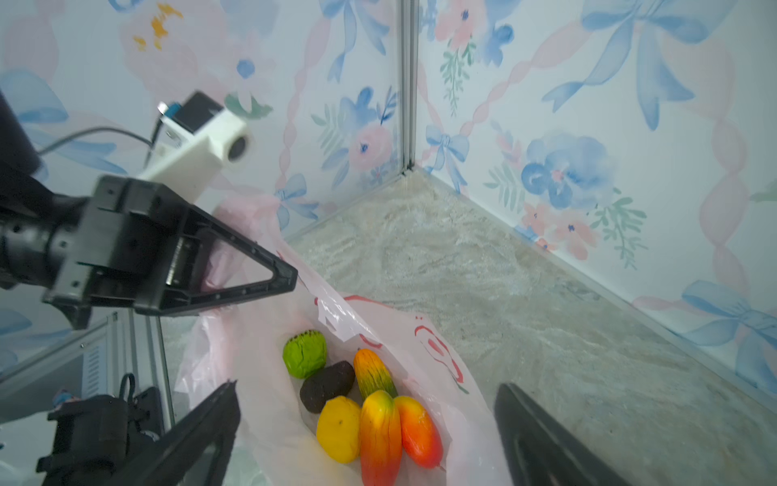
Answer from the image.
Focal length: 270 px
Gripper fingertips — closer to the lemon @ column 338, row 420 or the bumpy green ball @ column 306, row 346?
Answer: The lemon
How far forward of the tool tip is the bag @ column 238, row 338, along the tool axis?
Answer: 9.1 centimetres
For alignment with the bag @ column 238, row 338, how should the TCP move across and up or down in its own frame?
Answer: Left: 9.4 centimetres and down: 6.3 centimetres
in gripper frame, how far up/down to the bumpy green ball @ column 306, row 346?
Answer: Down: 24.1 centimetres
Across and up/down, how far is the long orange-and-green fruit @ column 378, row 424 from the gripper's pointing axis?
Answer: Right: 1.6 centimetres and down: 23.4 centimetres
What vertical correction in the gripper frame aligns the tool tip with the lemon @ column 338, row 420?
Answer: Down: 26.3 centimetres
